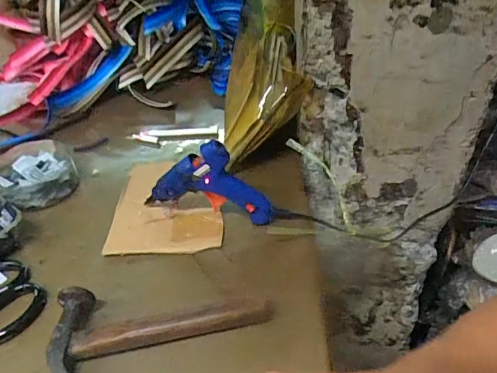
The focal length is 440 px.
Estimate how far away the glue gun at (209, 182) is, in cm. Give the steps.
Opposite edges: (151, 190), (274, 213)
Physical span ≈ 13.5 cm
Span in pixels = sqrt((274 - 151)^2 + (213 - 190)^2) = 125 px
Depth = focal length * physical span / span in pixels = 440 * 13.5 / 125 = 47.5 cm
